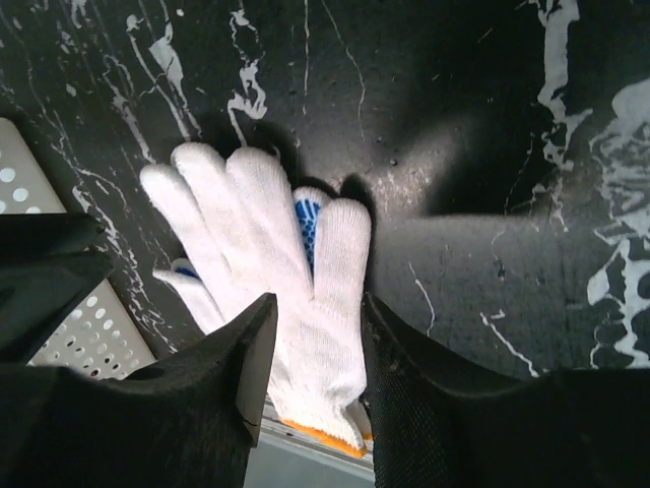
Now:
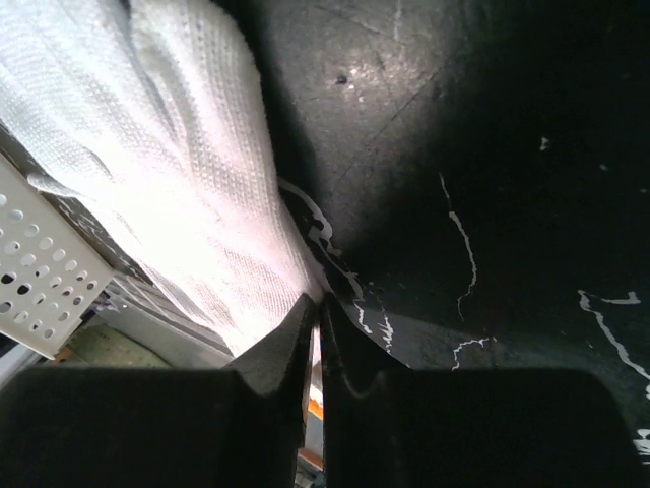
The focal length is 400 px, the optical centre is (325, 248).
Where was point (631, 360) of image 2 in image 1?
[515, 351]
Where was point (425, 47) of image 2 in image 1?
[397, 214]
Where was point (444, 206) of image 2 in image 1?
[412, 278]
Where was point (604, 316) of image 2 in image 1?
[495, 326]
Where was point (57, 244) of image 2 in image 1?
[121, 335]
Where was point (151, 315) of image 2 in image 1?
hidden
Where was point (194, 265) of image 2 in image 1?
hidden
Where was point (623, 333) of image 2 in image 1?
[506, 335]
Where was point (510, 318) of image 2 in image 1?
[455, 338]
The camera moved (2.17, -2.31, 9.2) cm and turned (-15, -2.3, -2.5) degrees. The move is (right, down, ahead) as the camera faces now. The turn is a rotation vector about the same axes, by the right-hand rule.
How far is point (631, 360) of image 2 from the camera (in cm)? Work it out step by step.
In image 1: (515, 351)
Lens distortion: small
With the camera's turn undone = (515, 351) rotated by (15, 2.3, 2.5) degrees = (526, 253)
Parallax in y = 253 - 360 = -107 px
Pixels from centre = 253 - 248 = 5 px
Depth = (focal length * move down - pixels from centre * move ahead) / parallax = (400 * (-2.31) - 5 * 9.2) / (-107) = (-924 - 46) / (-107) = -970 / (-107) = 9.1 cm
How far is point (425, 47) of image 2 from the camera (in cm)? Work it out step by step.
In image 1: (397, 214)
Lens distortion: small
With the camera's turn undone = (397, 214) rotated by (15, 2.3, 2.5) degrees = (422, 107)
Parallax in y = 107 - 47 = 60 px
Pixels from centre = 107 - 248 = -141 px
Depth = (focal length * move down - pixels from centre * move ahead) / parallax = (400 * (-2.31) - (-141) * 9.2) / 60 = (-924 - (-1297.2)) / 60 = 373.2 / 60 = 6.2 cm
